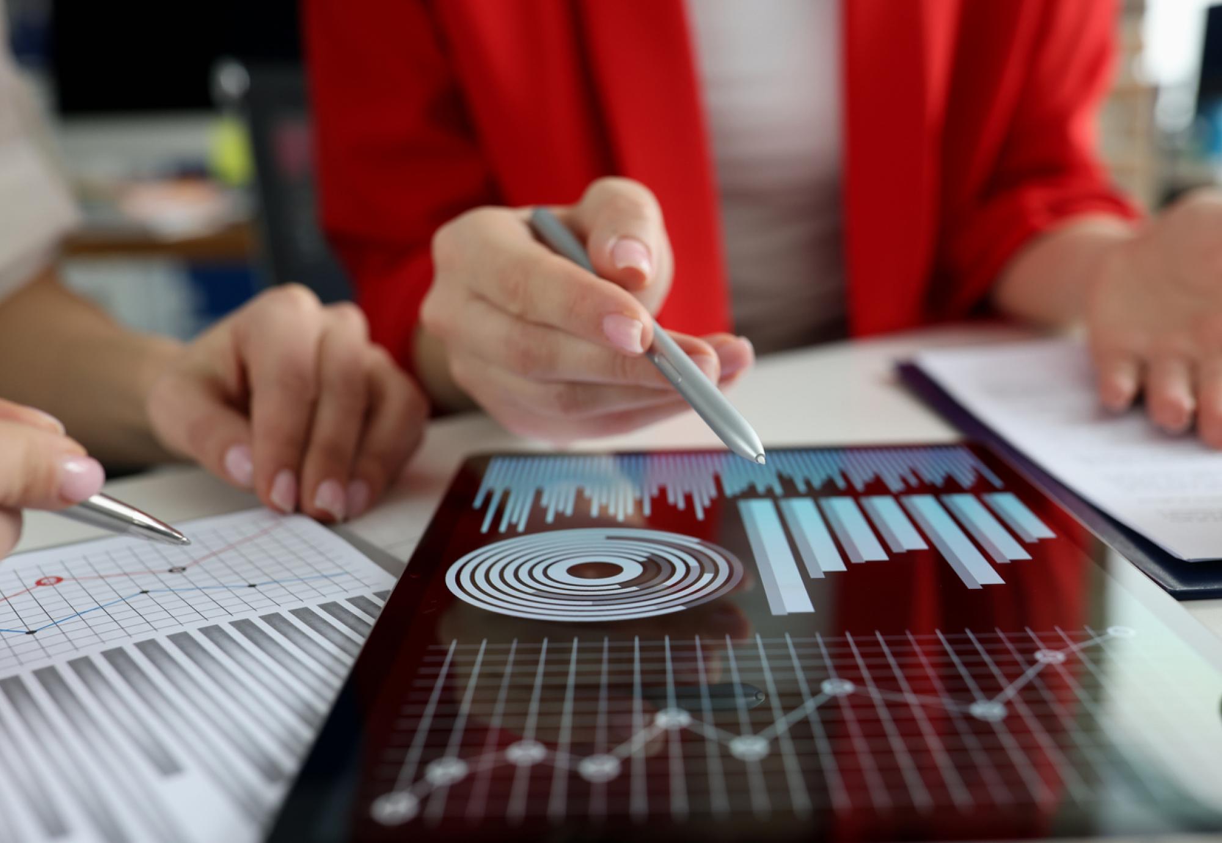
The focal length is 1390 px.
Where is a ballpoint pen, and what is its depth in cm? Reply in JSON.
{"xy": [665, 354], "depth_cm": 43.6}
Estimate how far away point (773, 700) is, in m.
0.332
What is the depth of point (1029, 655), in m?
0.348
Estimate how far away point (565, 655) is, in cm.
35.4
